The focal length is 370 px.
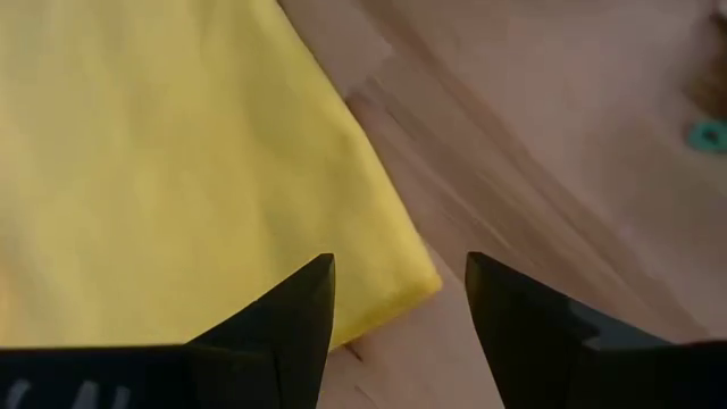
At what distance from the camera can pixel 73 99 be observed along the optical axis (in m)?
0.194

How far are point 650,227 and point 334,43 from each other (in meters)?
0.147

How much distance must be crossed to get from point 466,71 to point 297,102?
0.075 meters

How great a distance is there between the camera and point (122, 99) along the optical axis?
18.7 cm

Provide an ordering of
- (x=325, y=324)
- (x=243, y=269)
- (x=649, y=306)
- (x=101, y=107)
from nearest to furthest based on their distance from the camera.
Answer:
(x=325, y=324), (x=649, y=306), (x=243, y=269), (x=101, y=107)

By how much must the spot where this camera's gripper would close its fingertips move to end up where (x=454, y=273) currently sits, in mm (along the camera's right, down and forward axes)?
(23, 8, 36)

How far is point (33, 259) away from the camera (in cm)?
18.9

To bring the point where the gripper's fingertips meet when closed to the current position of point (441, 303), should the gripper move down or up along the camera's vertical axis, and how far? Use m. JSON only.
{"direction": "down", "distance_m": 0.020}

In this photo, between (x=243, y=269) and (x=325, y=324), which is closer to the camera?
(x=325, y=324)

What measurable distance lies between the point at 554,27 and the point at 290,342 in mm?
153

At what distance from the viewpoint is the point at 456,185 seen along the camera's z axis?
0.148 meters

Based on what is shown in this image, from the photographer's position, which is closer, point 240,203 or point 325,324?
point 325,324

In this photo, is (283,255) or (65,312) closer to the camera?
(283,255)

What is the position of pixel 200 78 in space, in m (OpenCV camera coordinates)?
(-0.083, -0.062, 0.178)

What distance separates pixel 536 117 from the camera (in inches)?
5.68

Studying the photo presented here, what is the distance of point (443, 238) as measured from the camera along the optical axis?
0.148 meters

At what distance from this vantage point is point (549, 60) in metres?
0.145

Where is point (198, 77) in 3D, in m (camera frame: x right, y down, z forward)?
(-0.084, -0.063, 0.179)

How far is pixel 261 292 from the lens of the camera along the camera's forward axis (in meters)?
0.161

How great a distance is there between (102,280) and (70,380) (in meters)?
0.178

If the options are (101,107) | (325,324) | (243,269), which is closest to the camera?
(325,324)

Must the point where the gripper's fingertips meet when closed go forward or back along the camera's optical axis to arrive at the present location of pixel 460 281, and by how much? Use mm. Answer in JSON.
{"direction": "forward", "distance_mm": 36}

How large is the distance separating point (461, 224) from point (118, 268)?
0.163m

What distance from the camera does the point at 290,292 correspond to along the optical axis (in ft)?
0.255

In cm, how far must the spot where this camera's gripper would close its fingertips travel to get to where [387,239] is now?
4.2

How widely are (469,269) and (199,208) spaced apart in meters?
0.128

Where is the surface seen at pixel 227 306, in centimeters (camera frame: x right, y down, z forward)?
(-6.3, 4.5, 16.4)
